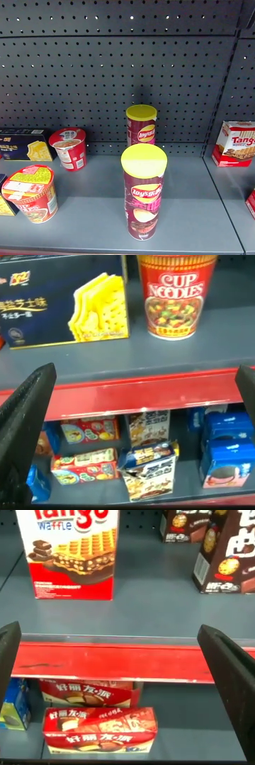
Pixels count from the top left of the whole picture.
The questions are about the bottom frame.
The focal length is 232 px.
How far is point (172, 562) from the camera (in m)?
0.371
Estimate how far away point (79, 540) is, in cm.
24.9
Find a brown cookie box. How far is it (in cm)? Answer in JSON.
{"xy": [252, 549], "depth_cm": 26.0}
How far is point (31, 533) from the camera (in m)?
0.242
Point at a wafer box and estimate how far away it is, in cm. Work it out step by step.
Pixel: (71, 552)
Edge pixels: (26, 555), (115, 555)
Apparent size = 115 - 26 = 89 px
Real size: about 9.9 cm
Distance = focal length * real size / apparent size = 232 * 9.9 / 89 = 25.8 cm
